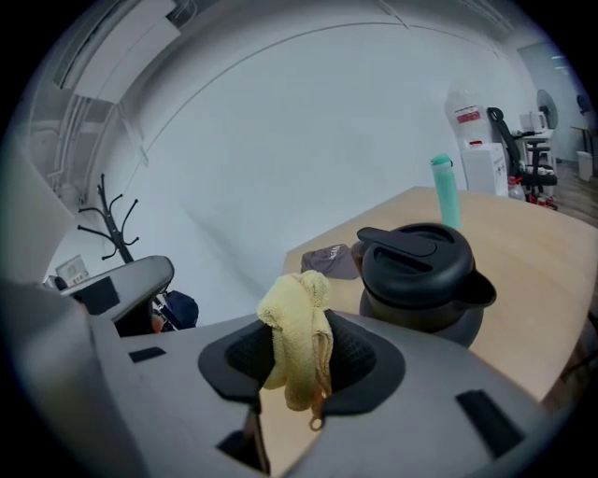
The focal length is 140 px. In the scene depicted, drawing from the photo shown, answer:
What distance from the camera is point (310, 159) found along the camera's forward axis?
807 mm

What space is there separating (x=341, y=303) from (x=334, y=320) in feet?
1.069

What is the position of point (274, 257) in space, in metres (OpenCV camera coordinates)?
(-0.202, 0.128, 1.045)

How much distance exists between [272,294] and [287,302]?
1.2 centimetres

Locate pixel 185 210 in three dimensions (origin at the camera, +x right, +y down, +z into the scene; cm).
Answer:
(-92.1, -23.5, 94.0)

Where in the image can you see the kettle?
[422,272]

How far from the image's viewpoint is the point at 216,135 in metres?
0.765

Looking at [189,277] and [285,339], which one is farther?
[189,277]

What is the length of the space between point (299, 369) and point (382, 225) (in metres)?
0.668

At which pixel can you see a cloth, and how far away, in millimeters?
(294, 322), 81 millimeters

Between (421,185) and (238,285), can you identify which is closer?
(421,185)

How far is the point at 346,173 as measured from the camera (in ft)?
2.703

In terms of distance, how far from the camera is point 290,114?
2.348 ft

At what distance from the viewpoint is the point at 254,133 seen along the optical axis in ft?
2.508

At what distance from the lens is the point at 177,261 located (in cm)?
110.3

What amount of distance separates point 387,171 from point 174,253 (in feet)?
6.120

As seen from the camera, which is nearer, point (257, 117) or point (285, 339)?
point (285, 339)

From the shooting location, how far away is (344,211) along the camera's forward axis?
907 mm

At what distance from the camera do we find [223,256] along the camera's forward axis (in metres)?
1.060
